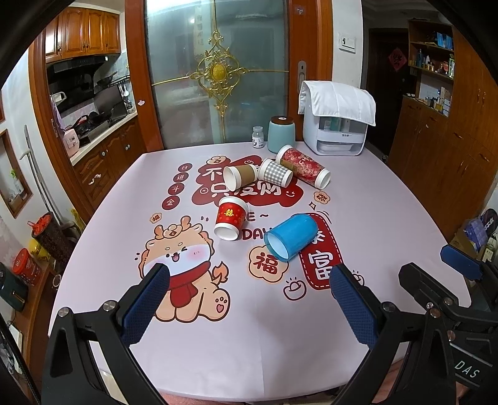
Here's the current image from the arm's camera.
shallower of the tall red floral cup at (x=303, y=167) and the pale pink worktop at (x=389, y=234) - The pale pink worktop
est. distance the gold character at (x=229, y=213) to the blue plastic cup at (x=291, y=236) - 14.0 cm
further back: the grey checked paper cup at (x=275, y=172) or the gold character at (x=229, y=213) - The grey checked paper cup
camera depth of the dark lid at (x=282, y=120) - 66.9 cm
